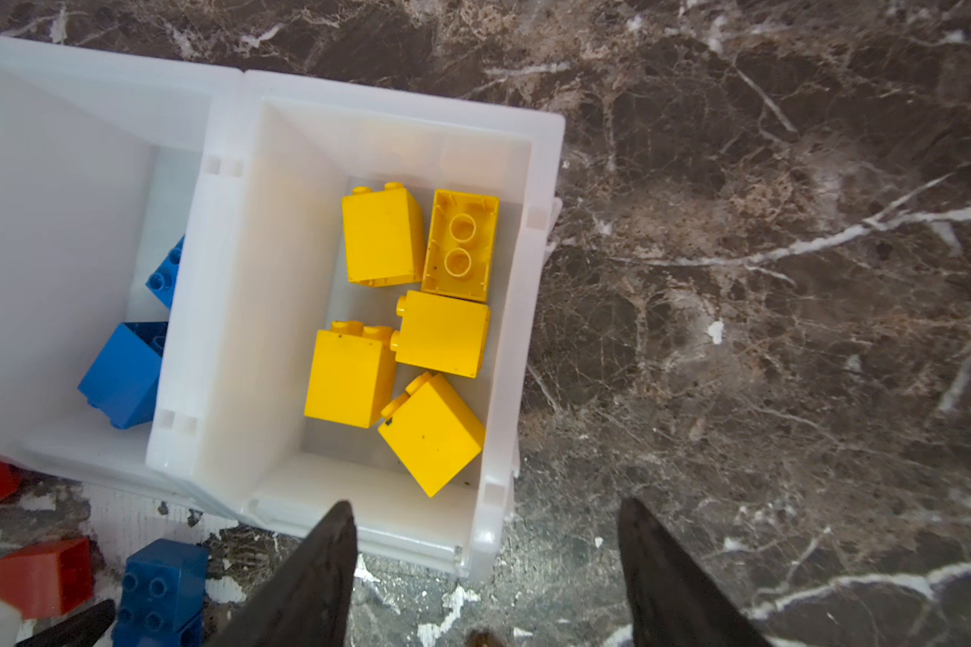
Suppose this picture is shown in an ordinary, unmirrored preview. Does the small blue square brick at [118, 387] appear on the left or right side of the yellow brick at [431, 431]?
left
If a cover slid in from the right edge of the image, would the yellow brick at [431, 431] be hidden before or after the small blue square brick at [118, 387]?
before
